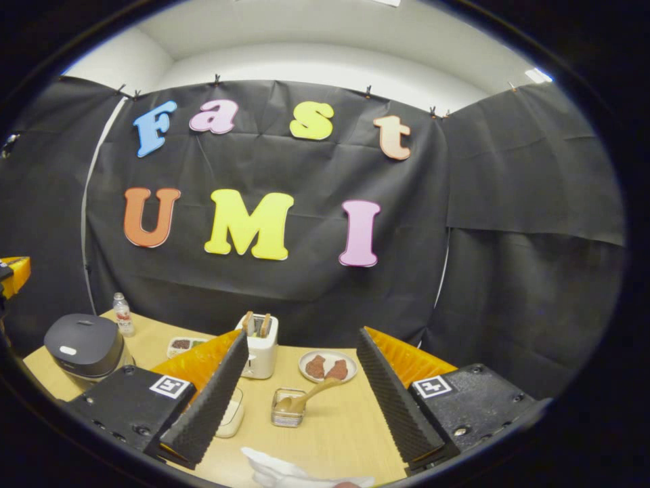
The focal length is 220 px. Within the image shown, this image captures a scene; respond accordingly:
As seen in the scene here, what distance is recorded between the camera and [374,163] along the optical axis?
3.018 ft

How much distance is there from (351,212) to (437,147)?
2.145 ft

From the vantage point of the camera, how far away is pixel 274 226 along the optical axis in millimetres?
878

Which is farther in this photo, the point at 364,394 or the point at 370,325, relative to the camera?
the point at 370,325

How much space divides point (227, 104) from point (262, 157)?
412mm

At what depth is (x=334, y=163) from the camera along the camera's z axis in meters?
0.906

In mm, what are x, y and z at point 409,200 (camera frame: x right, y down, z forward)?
(392, -223, 937)

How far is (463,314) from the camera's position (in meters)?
0.771

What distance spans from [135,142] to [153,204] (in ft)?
1.428

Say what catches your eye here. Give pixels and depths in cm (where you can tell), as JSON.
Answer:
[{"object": "small see-through chopstick holder", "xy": [287, 411]}, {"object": "white toaster", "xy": [260, 349], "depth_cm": 50.0}, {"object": "small bottle", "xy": [122, 314], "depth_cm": 47.2}, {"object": "white rice container", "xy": [233, 415]}, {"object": "dark grey rice cooker", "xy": [84, 346]}, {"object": "white cloth", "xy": [284, 471]}]

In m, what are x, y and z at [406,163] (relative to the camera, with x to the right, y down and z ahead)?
(0.396, -0.427, 0.922)

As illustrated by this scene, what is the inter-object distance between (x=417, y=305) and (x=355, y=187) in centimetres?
68.0

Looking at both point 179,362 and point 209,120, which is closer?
point 179,362

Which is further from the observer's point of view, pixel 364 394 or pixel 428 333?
pixel 428 333

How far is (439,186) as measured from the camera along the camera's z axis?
94.1 centimetres

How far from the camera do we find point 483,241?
2.462 feet

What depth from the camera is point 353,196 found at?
3.007 feet

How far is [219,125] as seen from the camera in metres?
0.793
